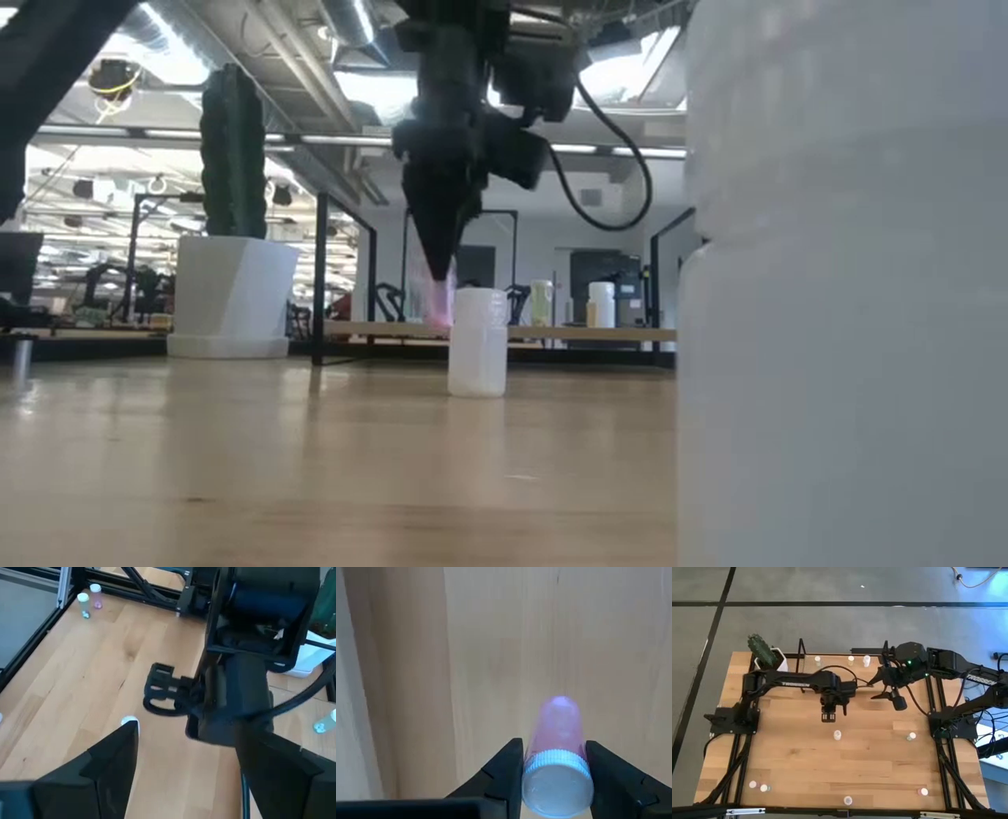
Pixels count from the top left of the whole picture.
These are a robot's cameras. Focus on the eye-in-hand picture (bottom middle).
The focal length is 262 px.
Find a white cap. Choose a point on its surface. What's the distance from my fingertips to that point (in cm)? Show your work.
Where the fingertips would meet: at (558, 753), depth ≈ 11.0 cm
White cap: at (555, 786), depth ≈ 8.4 cm
Ahead = object depth − fingertip depth = 8.4 − 11.0 = -2.6 cm
Right of the fingertips ≈ -0.3 cm
Down from the fingertips ≈ 0.6 cm
Total distance = √(ahead² + right² + down²) = √((-2.6)² + (-0.3)² + 0.6²) = 2.7 cm
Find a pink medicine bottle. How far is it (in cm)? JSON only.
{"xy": [554, 734], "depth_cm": 10.2}
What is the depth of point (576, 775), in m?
0.083
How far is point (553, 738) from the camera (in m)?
0.098
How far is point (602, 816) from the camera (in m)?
0.080
